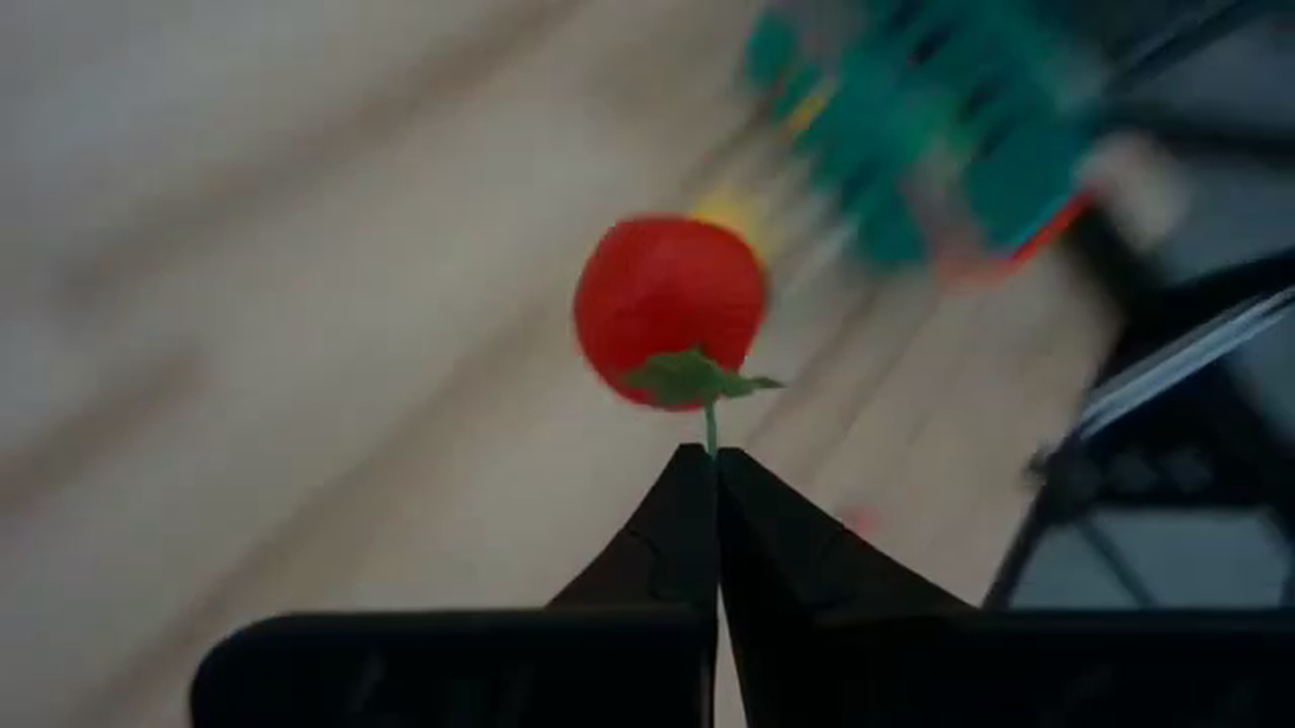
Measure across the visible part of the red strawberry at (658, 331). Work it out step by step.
True span ≈ 3.7 cm
Opposite edges: (631, 400), (701, 223)
Apparent span = √((701 − 631)² + (400 − 223)²) = 190 px
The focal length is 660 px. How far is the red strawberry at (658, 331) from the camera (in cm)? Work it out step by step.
Distance = focal length × true span / apparent span = 660 × 3.7 / 190 = 12.9 cm
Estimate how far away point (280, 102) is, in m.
0.307
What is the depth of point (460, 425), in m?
0.313
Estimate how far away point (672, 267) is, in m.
0.122
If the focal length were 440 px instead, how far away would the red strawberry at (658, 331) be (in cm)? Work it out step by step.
Distance = focal length × true span / apparent span = 440 × 3.7 / 190 = 8.6 cm
